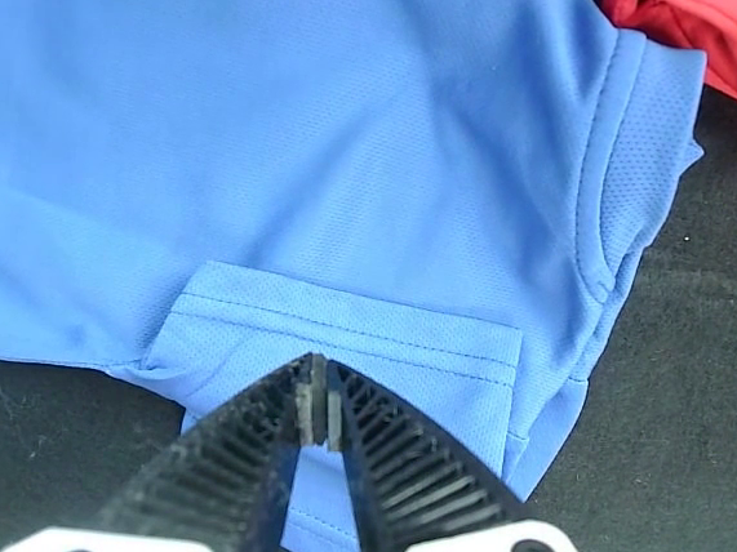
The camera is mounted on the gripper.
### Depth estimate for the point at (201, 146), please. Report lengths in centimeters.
18.3 centimeters.

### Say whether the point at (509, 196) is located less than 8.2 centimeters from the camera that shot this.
No.

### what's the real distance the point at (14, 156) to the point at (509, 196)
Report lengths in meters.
0.155 meters.

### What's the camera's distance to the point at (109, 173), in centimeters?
18.4 centimeters.

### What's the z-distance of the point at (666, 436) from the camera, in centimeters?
21.4 centimeters.

